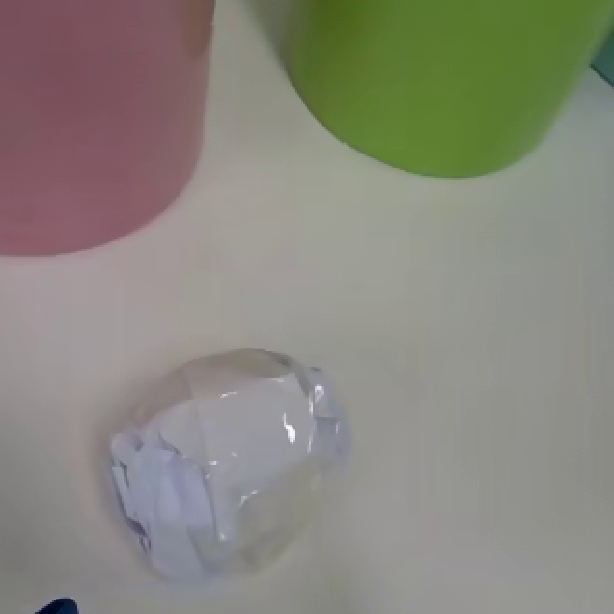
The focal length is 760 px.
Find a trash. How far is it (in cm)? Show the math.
Position in the image: (228, 460)
Edge pixels: (139, 549), (318, 370)
Size in the image = sqrt((318 - 139)**2 + (549 - 370)**2) = 253 px
True size ~ 7.8 cm
Distance = focal length * true size / size in the image = 760 * 7.8 / 253 = 23.4 cm
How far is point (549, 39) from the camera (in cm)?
31.4
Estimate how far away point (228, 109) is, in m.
0.370
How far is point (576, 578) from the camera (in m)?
0.294
